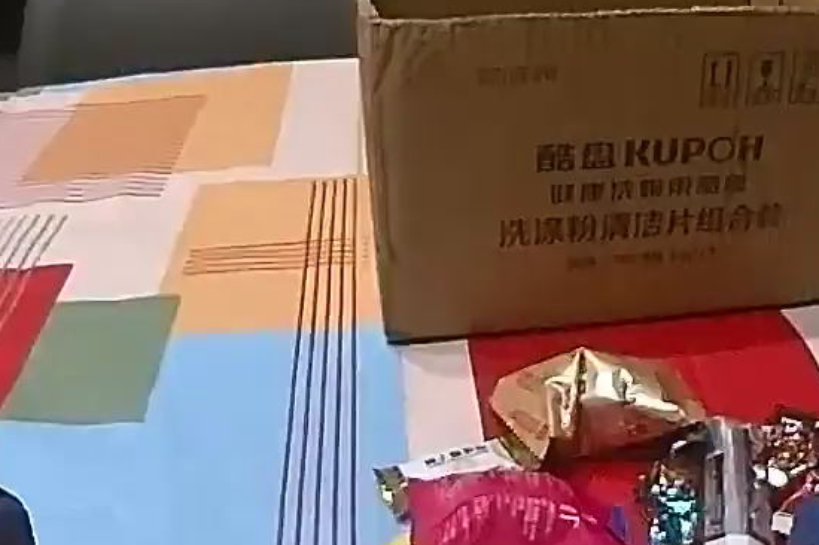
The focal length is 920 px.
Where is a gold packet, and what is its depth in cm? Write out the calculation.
Location: (566, 405)
Opposite edges: (580, 349), (610, 452)
Span in pixels = √((610 - 580)² + (452 - 349)²) = 107 px
Physical span ≈ 4.1 cm
Distance from the camera = focal length · physical span / span in pixels = 920 · 4.1 / 107 = 35.3 cm
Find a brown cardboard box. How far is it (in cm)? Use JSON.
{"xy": [615, 130], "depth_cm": 37.4}
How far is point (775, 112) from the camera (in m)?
0.38
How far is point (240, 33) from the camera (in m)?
0.87
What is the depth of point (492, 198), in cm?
38.6
